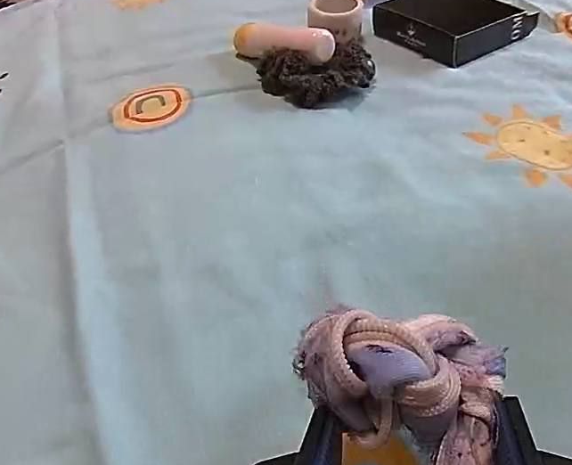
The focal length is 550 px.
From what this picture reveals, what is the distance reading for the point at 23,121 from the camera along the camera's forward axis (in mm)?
283

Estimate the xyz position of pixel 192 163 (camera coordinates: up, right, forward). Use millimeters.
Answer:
(30, -41, 233)

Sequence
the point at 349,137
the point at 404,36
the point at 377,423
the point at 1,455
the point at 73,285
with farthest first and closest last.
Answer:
1. the point at 404,36
2. the point at 349,137
3. the point at 73,285
4. the point at 1,455
5. the point at 377,423

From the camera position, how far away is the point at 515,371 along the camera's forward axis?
0.482ft

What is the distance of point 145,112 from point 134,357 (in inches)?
5.83

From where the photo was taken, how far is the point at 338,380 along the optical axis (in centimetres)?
9.4

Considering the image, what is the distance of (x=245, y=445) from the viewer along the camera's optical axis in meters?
0.14

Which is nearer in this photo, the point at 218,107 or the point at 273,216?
the point at 273,216

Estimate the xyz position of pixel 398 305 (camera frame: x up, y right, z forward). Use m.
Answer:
(-0.023, 0.035, 0.169)

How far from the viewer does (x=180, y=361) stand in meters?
0.16

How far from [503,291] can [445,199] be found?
50 millimetres

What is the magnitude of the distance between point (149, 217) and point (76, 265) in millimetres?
34

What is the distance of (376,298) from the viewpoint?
172 mm

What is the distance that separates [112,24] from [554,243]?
344 millimetres

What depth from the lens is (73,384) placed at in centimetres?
15.7

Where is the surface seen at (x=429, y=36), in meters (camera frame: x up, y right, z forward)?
(0.115, 0.078, 0.297)

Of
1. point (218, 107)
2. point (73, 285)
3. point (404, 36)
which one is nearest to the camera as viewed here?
point (73, 285)

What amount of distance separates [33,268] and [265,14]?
9.61 inches

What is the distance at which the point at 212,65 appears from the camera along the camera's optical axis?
30.5 cm

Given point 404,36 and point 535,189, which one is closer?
point 535,189

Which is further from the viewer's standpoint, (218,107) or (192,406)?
(218,107)

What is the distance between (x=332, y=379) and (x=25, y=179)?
20.5 centimetres

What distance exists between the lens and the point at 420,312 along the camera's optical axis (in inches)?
6.56
